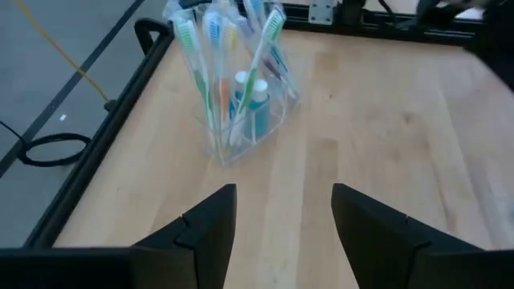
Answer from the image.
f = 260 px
end effector to the toothbrush seen at (x=275, y=20) axial	21.6 cm
